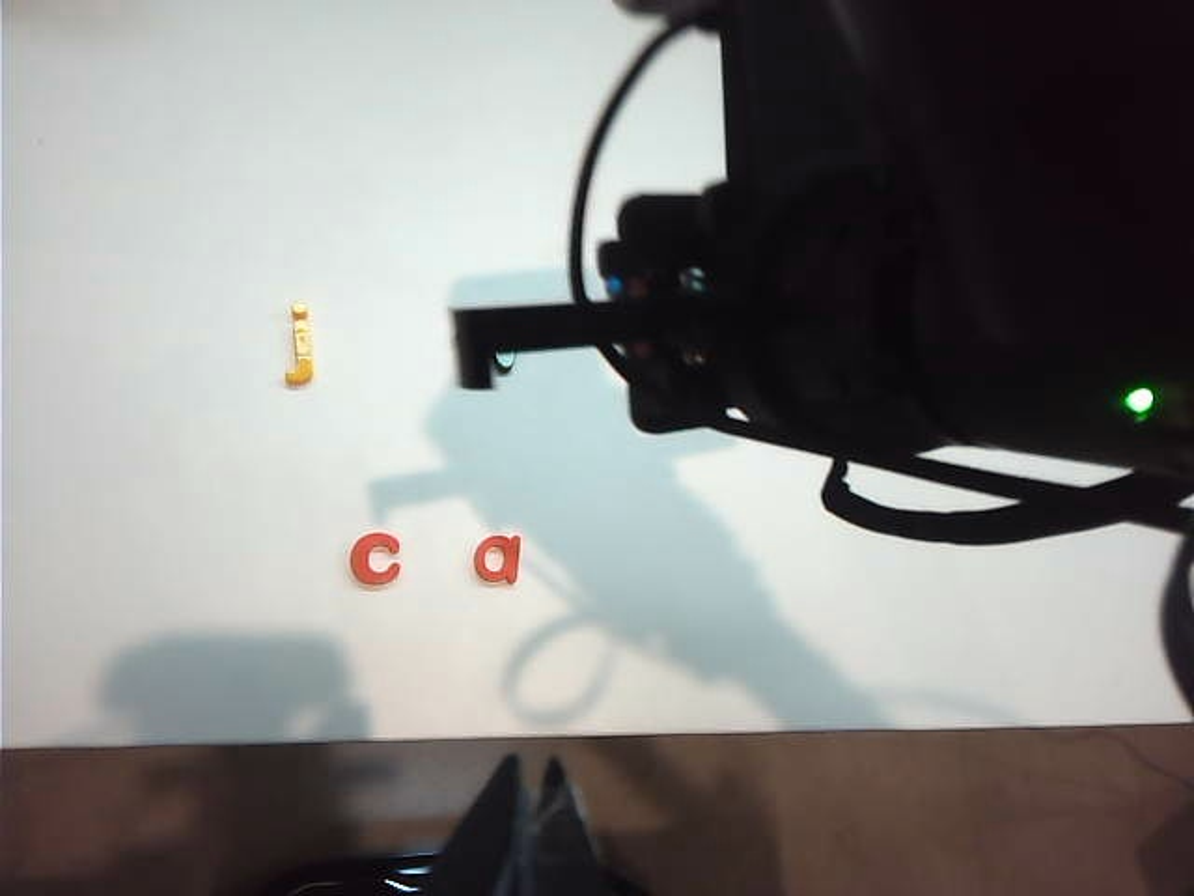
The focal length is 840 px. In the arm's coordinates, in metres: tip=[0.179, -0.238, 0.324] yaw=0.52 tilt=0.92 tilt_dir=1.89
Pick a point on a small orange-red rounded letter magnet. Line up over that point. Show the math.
Small orange-red rounded letter magnet: at (370, 542)
Going straight down, the gripper lands at: (378, 790)
Offset right in the image ≈ -0.028 m
Offset up in the image ≈ 0.107 m
Image right, in the arm's axes = (cos(yaw), sin(yaw)) = (cos(0.52), sin(0.52)) = (0.868, 0.497)
Image up, in the arm's axes = (-sin(yaw), cos(yaw)) = (-0.497, 0.868)
Move = offset right × image right + offset up × image up = -0.028 × (0.868, 0.497) + 0.107 × (-0.497, 0.868) = (-0.077, 0.079) m
Target = tip + move = (0.179, -0.238) + (-0.077, 0.079) = (0.102, -0.159) m
Length of the move = √((-0.077)² + 0.079²) = 0.110 m
Lined up already (within 0.02 m)? 0.110 ≥ 0.02, so no
